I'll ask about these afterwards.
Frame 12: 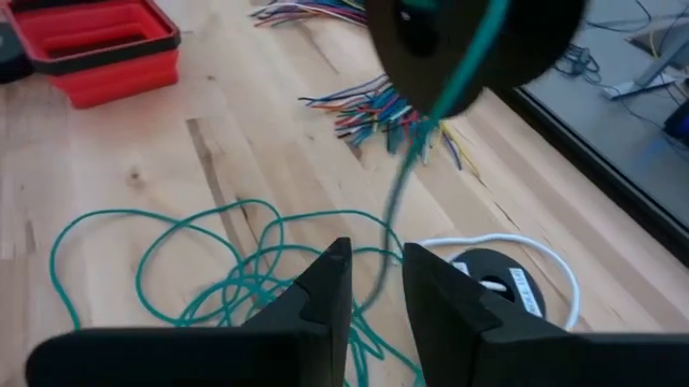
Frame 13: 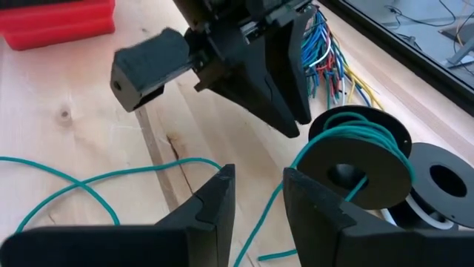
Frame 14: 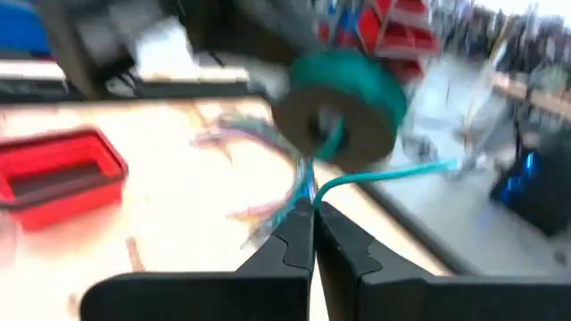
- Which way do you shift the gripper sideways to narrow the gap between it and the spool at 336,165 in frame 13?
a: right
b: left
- a: right
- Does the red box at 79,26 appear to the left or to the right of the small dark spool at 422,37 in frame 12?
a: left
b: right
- a: left
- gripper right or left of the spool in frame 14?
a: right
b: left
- b: left
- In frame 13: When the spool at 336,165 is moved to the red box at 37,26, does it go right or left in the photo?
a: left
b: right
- a: left
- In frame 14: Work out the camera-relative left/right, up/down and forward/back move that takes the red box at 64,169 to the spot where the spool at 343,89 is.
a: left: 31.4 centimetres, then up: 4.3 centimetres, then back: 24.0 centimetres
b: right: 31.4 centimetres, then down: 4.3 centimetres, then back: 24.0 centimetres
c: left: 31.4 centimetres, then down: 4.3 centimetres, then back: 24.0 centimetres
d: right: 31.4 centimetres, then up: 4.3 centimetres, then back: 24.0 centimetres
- d: right: 31.4 centimetres, then up: 4.3 centimetres, then back: 24.0 centimetres
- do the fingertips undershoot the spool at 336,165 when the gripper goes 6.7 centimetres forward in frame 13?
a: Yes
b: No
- b: No
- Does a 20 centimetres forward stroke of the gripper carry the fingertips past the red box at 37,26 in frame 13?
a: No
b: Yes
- b: Yes
